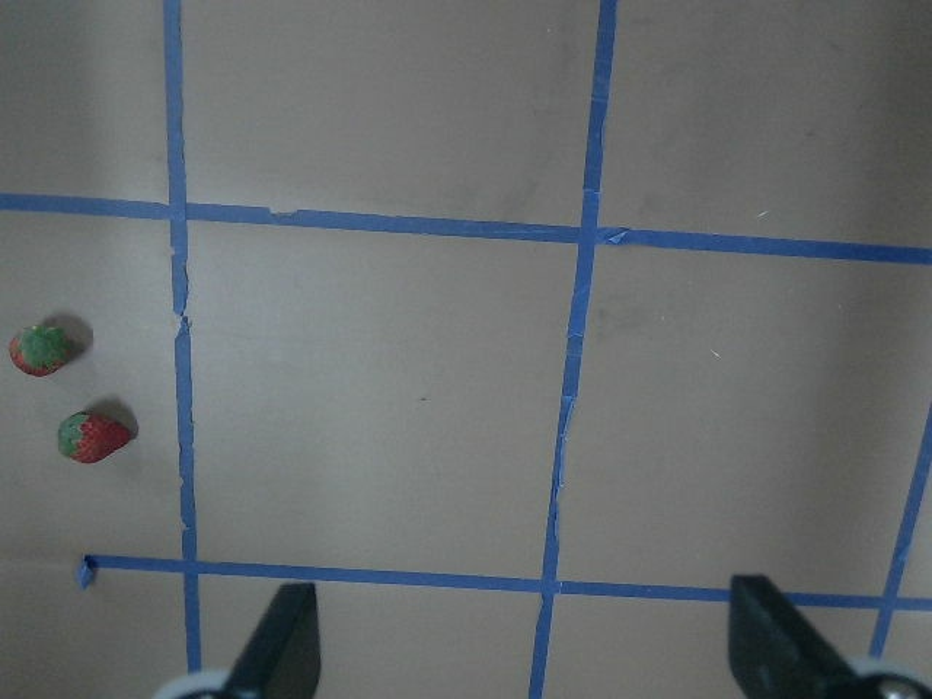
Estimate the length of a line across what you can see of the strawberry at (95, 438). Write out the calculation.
Actual size ≈ 2.8 cm
Edge pixels: (95, 414), (95, 460)
Size in pixels = 460 - 414 = 46 px
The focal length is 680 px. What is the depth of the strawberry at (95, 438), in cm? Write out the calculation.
Depth = focal length * actual size / size in pixels = 680 * 2.8 / 46 = 41.4 cm
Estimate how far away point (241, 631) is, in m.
0.467
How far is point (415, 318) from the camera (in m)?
0.413
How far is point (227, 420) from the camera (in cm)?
42.9
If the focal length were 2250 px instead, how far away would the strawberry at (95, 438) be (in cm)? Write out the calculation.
Depth = focal length * actual size / size in pixels = 2250 * 2.8 / 46 = 137.0 cm
